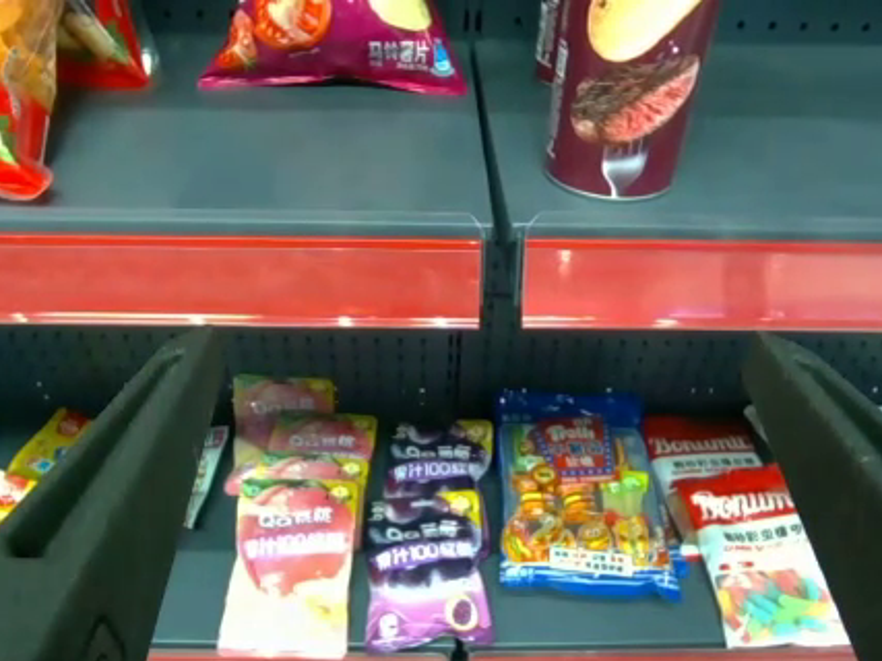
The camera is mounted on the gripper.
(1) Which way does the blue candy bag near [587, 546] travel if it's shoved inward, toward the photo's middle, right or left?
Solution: Left.
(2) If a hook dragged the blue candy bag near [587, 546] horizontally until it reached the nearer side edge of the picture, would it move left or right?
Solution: Right.
